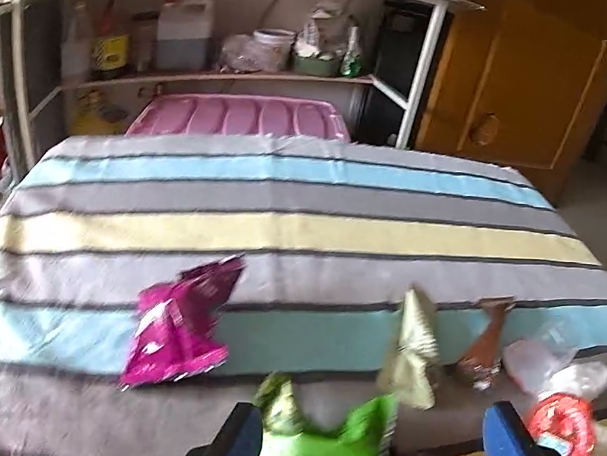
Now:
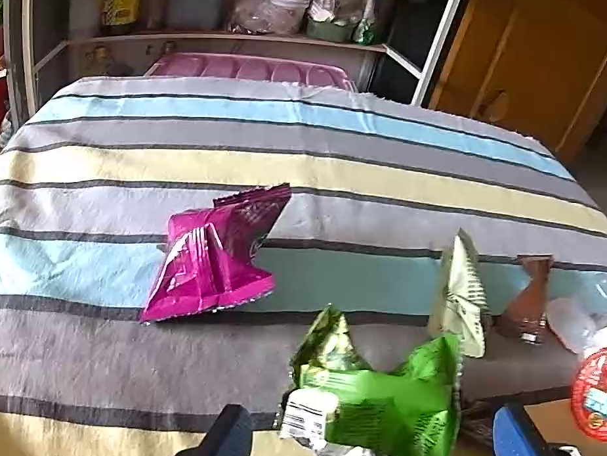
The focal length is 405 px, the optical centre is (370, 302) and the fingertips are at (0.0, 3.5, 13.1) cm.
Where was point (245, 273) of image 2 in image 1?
[204, 343]
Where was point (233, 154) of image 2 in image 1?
[205, 216]
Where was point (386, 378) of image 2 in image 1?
[319, 440]
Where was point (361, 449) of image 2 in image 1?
out of view
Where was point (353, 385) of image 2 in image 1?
[290, 446]
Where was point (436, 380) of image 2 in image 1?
[363, 441]
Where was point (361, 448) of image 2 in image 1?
out of view
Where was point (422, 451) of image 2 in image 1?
out of view
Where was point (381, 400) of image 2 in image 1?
out of view
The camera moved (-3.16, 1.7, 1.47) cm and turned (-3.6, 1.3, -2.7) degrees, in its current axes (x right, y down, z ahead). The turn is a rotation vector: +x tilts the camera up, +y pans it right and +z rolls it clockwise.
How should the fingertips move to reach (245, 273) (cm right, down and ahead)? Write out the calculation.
Same point in image 1: (204, 343)
Lens distortion: too large to triangulate
Depth by eye ≈ 16.1 cm
Right of the camera = (x - centre x) × depth / focal length = (245 - 370) × 16.1 / 405 = -5.0 cm
Down from the camera = (y - centre y) × depth / focal length = (273 - 302) × 16.1 / 405 = -1.2 cm
From the fingertips = (right, down, depth) - fingertips = (-5.0, -1.2, 16.1) - (0.0, 3.5, 13.1) = (-5.0, -4.7, 3.0) cm
If I closed now, would that point be between the fingertips? no
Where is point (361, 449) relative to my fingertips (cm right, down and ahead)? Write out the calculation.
Same point in image 1: out of view, so can't triangulate
Depth by eye ≈ 13.5 cm
Right of the camera ≈ -0.3 cm
Down from the camera ≈ 5.1 cm
From the fingertips = (right, down, depth) - fingertips = (-0.3, 5.1, 13.5) - (0.0, 3.5, 13.1) = (-0.3, 1.6, 0.4) cm
If I closed now, would that point be between the fingertips? maybe
